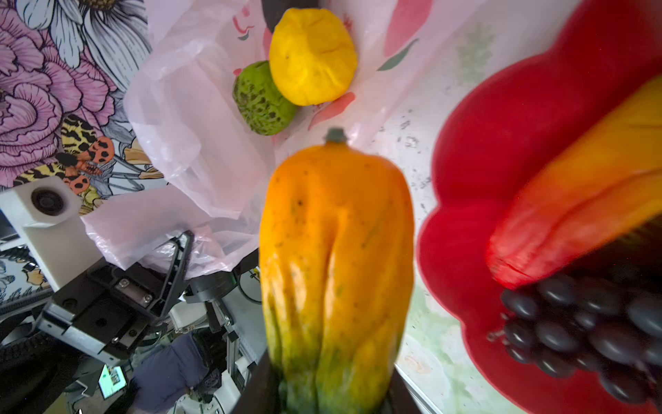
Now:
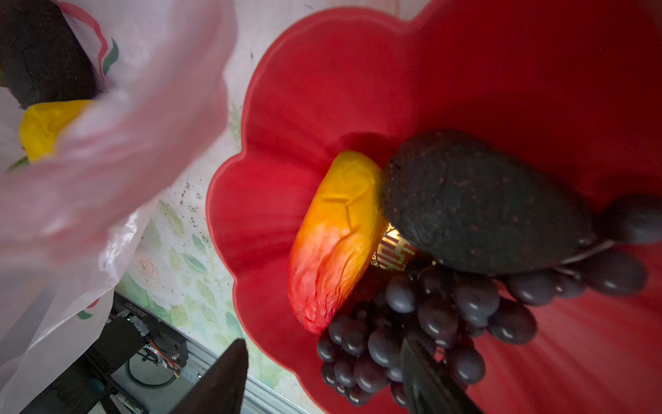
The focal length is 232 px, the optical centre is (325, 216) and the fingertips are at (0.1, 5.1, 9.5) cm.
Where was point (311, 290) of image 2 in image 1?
[535, 236]
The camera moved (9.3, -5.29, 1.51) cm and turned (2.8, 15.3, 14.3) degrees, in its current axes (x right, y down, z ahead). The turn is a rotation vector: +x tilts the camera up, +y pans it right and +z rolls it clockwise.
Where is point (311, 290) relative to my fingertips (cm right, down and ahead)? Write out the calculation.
Same point in image 1: (535, 236)
Lens distortion: small
Without the rotation = (535, 236) rotated by (-2.8, -15.3, -14.3) degrees = (443, 206)
Parallax in x = 443 − 311 = 132 px
Pixels from centre = 443 − 325 = 118 px
Depth = (focal length × move right − pixels from centre × move ahead) / parallax = (232 × 9.3 − 118 × 1.51) / 132 = (2157.6 − 178.18) / 132 = 1979.42 / 132 = 15.0 cm
Right of the camera ≈ -0.9 cm
Down from the camera ≈ 4.5 cm
Offset = (right, down, depth) − fingertips = (-0.9, 4.5, 15.0) − (0.1, 5.1, 9.5) = (-1.0, -0.6, 5.5) cm
Between the fingers? no
